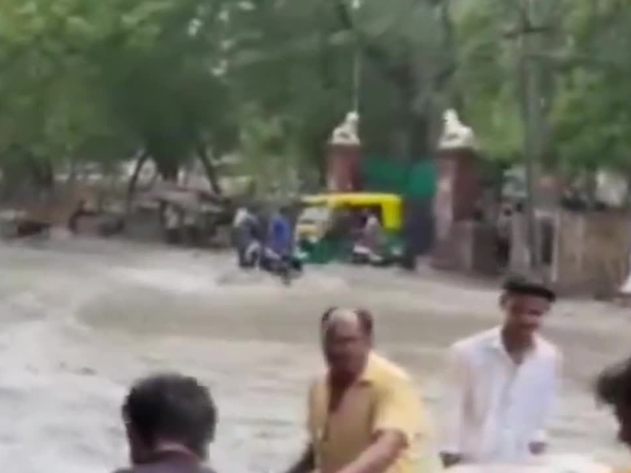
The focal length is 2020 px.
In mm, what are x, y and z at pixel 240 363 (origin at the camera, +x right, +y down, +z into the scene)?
(-634, 1071, 16975)

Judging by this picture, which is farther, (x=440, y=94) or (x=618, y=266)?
(x=440, y=94)

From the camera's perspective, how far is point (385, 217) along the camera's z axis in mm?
38722

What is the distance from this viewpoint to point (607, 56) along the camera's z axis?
1176 inches

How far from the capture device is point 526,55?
32198 millimetres

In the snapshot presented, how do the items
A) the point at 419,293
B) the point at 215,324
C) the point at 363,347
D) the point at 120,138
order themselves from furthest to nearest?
1. the point at 120,138
2. the point at 419,293
3. the point at 215,324
4. the point at 363,347

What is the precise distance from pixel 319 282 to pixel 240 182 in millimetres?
27220

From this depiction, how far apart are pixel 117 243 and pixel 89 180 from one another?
1230 cm

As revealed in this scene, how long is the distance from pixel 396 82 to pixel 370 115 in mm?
1033

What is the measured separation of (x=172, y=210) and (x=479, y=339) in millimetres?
41997

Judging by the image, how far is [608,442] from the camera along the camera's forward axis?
40.3 ft

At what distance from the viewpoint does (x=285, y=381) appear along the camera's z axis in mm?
15663

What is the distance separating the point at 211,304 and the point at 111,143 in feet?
86.2

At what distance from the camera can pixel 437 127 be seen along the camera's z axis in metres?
44.1

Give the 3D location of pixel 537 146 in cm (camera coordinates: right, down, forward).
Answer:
(363, -148, 3308)

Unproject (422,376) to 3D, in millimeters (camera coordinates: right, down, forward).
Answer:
(878, 1148, 16599)

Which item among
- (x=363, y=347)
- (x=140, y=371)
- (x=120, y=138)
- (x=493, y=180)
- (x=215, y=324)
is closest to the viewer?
(x=363, y=347)

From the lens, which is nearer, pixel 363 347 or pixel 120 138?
pixel 363 347

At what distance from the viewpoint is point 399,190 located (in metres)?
44.1

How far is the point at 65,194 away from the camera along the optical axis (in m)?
57.5

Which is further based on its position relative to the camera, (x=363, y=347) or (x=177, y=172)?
(x=177, y=172)

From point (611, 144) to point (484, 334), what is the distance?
24.0m

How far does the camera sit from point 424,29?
4227 centimetres
